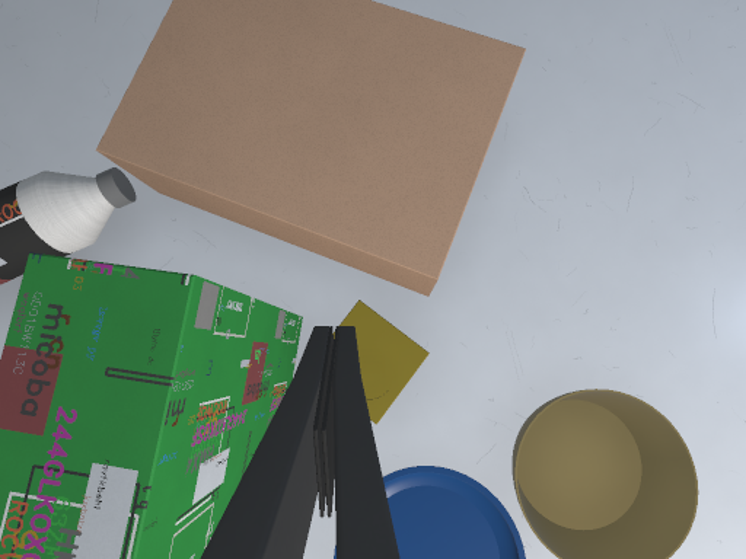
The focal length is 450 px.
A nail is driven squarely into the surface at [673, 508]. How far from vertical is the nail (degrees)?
79
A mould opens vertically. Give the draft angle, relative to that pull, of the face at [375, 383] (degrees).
90
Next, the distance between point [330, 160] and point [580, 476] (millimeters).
293
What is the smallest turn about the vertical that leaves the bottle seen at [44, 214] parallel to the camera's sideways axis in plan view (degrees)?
24
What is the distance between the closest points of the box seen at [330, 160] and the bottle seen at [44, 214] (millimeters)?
12
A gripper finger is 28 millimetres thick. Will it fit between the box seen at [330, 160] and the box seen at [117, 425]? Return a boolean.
true
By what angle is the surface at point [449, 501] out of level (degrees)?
0
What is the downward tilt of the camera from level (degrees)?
80
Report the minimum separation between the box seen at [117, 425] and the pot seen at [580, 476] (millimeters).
167
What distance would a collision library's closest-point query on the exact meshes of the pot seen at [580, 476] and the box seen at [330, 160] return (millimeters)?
109
